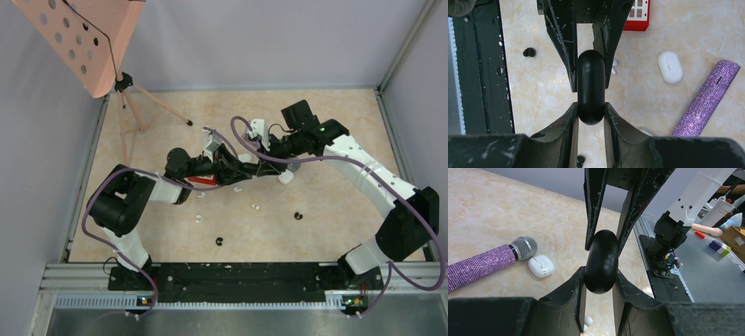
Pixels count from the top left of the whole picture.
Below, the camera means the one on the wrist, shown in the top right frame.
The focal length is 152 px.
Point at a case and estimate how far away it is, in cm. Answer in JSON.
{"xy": [669, 66], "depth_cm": 29.5}
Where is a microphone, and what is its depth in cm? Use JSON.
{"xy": [707, 99], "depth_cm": 27.6}
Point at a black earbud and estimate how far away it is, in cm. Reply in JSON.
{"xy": [529, 53], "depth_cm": 33.6}
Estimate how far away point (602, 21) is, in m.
0.140
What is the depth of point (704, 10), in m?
0.312
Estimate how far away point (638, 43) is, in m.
0.324
